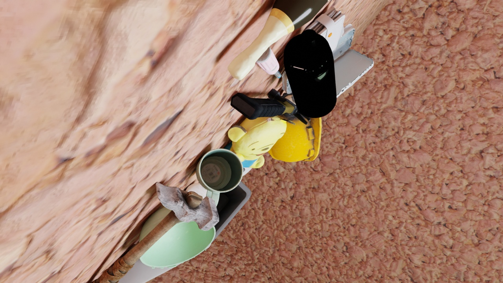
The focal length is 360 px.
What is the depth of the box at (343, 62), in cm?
83.3
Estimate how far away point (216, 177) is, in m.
0.668
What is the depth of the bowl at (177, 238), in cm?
71.6
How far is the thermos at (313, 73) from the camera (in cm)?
66.8
